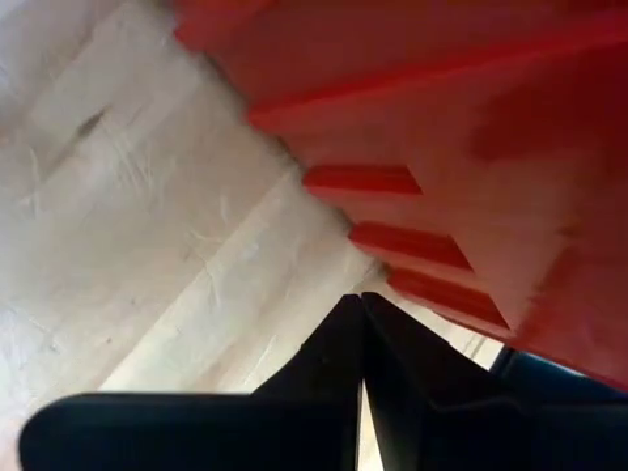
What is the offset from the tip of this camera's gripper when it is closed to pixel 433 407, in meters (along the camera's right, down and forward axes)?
(0.003, 0.003, -0.054)

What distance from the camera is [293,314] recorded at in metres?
0.175

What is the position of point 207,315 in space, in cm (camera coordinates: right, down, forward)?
(-3.9, 2.9, 15.6)

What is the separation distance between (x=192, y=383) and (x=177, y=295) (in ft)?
0.114

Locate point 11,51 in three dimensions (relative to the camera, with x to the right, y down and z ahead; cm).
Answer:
(-8.1, -4.9, 11.5)

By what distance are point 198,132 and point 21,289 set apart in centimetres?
7.1

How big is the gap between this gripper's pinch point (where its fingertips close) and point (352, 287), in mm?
81

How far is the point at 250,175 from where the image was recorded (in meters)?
0.157

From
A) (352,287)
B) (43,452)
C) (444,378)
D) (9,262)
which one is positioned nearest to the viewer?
(43,452)

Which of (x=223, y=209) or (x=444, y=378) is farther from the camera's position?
(x=223, y=209)

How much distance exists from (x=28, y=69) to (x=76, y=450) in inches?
4.68

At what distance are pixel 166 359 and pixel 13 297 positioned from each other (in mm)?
51

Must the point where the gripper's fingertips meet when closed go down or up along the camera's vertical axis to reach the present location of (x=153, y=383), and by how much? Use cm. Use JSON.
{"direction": "down", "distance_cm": 3.2}

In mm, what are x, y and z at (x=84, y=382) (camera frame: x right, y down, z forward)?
(-74, 47, 136)

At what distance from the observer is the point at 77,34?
0.122 meters

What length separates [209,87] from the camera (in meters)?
0.144

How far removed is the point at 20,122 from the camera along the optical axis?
118 millimetres

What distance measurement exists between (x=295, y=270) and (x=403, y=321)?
0.301 ft

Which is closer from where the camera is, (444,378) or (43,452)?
(43,452)

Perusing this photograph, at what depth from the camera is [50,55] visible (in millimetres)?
119

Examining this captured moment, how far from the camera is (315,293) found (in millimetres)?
180

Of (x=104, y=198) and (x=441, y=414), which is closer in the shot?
(x=441, y=414)

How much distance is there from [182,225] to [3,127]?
0.056 m

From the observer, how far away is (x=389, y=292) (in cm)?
20.2

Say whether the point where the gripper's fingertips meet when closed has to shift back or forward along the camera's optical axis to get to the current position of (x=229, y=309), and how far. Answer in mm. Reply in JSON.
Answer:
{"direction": "forward", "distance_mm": 51}

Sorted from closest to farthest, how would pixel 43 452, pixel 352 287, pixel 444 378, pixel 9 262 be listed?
pixel 43 452 < pixel 444 378 < pixel 9 262 < pixel 352 287

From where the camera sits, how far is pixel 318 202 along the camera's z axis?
174mm
